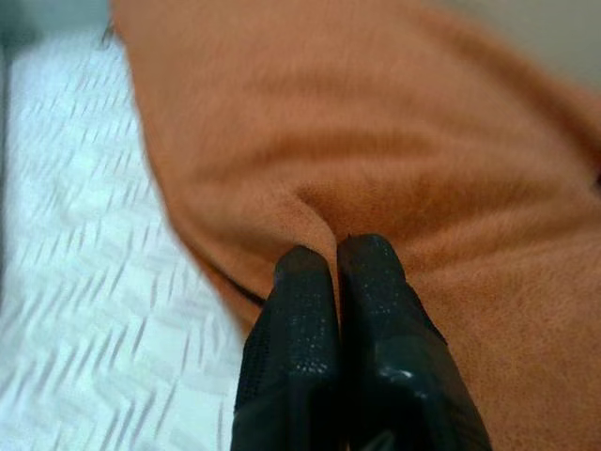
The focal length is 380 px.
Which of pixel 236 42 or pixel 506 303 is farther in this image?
pixel 236 42

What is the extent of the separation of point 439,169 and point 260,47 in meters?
0.074

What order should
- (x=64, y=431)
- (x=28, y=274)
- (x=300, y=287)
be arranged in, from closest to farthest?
(x=300, y=287)
(x=64, y=431)
(x=28, y=274)

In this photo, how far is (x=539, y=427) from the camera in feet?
0.271

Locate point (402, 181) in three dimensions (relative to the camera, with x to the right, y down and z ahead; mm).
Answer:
(27, -12, 109)

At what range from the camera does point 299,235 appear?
0.089 meters

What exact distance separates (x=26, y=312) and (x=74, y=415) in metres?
0.120

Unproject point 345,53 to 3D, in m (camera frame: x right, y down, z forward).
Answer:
(0.014, -0.060, 0.133)

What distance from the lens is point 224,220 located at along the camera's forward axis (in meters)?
0.108

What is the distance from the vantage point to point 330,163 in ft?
0.355

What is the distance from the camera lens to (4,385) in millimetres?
302

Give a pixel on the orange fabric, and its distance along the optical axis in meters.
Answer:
(393, 168), 0.110 meters

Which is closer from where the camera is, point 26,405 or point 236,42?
point 236,42

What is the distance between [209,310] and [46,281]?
0.171 meters

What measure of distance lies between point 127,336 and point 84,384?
45 mm

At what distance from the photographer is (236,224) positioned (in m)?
0.104

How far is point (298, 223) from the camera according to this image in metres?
0.092

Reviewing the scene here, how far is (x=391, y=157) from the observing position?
0.368ft
